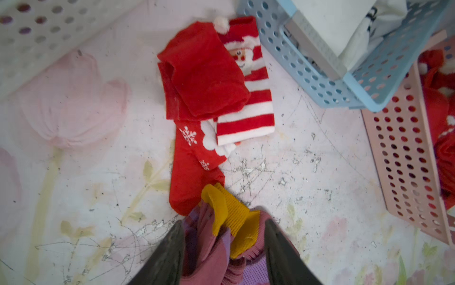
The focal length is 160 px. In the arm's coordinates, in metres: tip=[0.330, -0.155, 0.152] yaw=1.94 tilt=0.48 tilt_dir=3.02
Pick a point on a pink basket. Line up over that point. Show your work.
Pink basket: at (397, 127)
Where the gripper would land: (202, 173)
Error right in the picture ≈ 0.288 m
Error up in the picture ≈ 0.058 m
Picture right, in the arm's axes = (cos(yaw), sin(yaw)) = (cos(1.94), sin(1.94)) = (-0.361, 0.933)
Picture up, in the arm's axes = (-sin(yaw), cos(yaw)) = (-0.933, -0.361)
Move = error right × picture right + error up × picture up = 0.288 × (-0.361, 0.933) + 0.058 × (-0.933, -0.361) = (-0.158, 0.248) m
New position = tip + move = (0.330, -0.155) + (-0.158, 0.248) = (0.172, 0.093) m
Distance to move = √((-0.158)² + 0.248²) = 0.294 m
Already lined up (within 0.02 m)? 0.294 ≥ 0.02, so no
